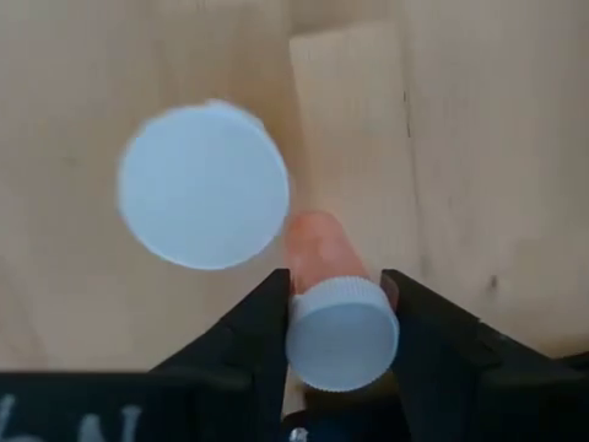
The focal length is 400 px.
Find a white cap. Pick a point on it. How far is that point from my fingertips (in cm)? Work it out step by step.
Where the fingertips would meet: at (341, 286), depth ~ 10.9 cm
White cap: at (342, 333), depth ~ 8.3 cm
Ahead = object depth - fingertip depth = 8.3 - 10.9 = -2.6 cm
Right of the fingertips ~ -0.2 cm
Down from the fingertips ~ 0.5 cm
Total distance = sqrt(ahead**2 + right**2 + down**2) = sqrt((-2.6)**2 + (-0.2)**2 + 0.5**2) = 2.7 cm
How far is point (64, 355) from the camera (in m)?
0.189
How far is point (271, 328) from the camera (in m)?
0.071
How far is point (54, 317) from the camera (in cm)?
18.3
